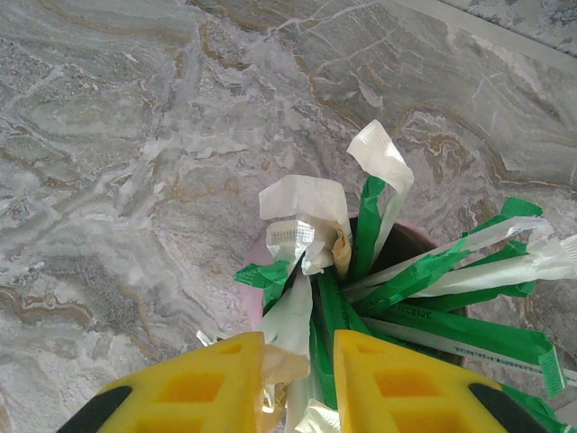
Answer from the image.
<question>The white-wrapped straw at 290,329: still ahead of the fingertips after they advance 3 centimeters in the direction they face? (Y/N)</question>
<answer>N.</answer>
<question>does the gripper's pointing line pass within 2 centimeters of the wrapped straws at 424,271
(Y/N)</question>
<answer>N.</answer>
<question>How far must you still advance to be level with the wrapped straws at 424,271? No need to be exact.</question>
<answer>Close to 3 centimeters.</answer>
